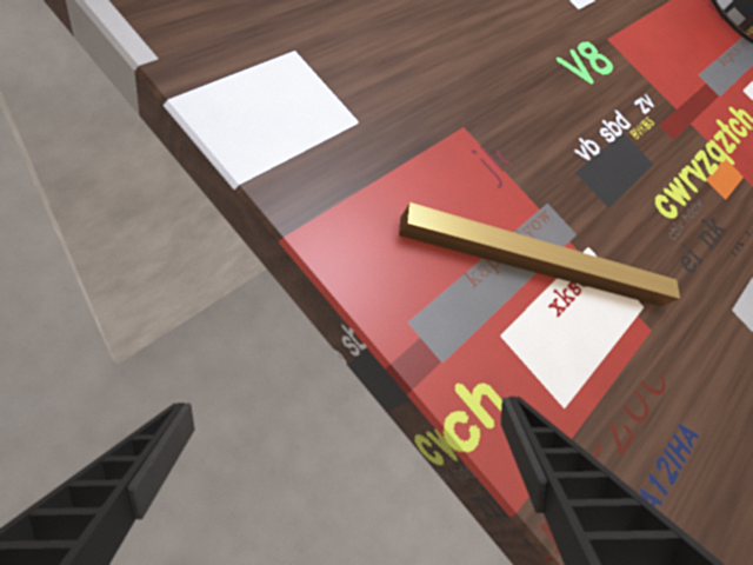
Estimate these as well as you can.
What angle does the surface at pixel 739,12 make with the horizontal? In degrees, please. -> approx. 90°
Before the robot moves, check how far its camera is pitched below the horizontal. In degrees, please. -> approx. 59°
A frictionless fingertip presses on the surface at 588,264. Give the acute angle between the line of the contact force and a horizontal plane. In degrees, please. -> approx. 90°
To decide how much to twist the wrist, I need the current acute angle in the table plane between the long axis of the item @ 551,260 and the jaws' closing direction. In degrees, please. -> approx. 7°
